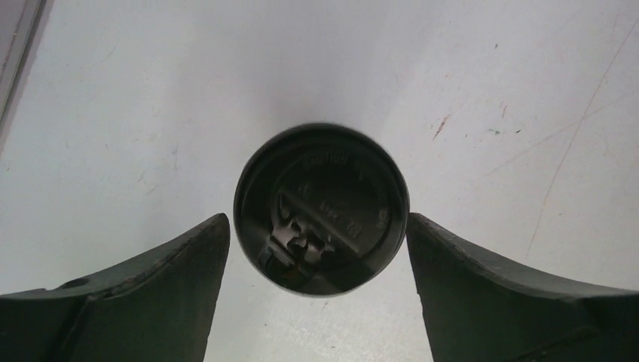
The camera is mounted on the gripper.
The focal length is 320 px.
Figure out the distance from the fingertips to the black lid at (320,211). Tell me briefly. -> It's 0.8 cm.
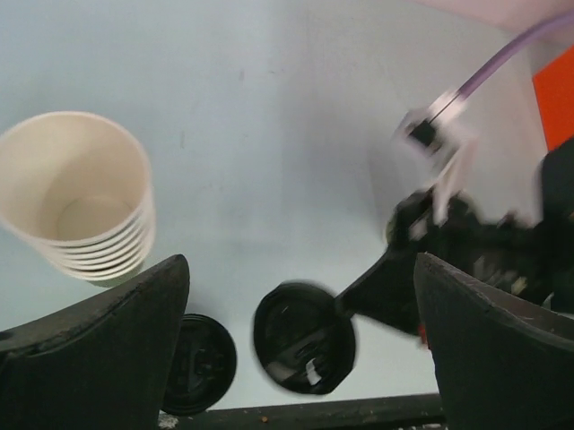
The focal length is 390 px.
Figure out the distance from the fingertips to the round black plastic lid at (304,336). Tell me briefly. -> It's 18.8 cm.
